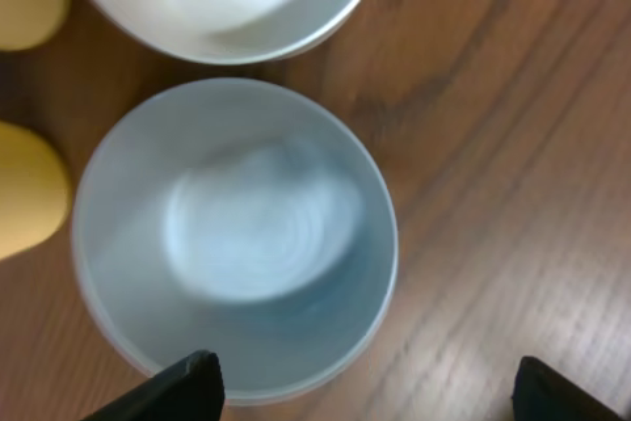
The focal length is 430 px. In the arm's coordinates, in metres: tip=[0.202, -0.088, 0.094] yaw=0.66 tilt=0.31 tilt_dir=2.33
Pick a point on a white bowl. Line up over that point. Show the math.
White bowl: at (236, 234)
Going straight down, the gripper lands at: (368, 307)
Gap right in the picture ≈ -0.063 m
Gap up in the picture ≈ 0.022 m
Picture right, in the arm's axes = (cos(yaw), sin(yaw)) = (cos(0.66), sin(0.66)) = (0.790, 0.613)
Picture up, in the arm's axes = (-sin(yaw), cos(yaw)) = (-0.613, 0.790)
Move = gap right × picture right + gap up × picture up = -0.063 × (0.790, 0.613) + 0.022 × (-0.613, 0.790) = (-0.063, -0.021) m
Target = tip + move = (0.202, -0.088) + (-0.063, -0.021) = (0.139, -0.109) m
Length of the move = √((-0.063)² + (-0.021)²) = 0.066 m
Lined up to begin with (within 0.02 m)? 0.066 ≥ 0.02, so no
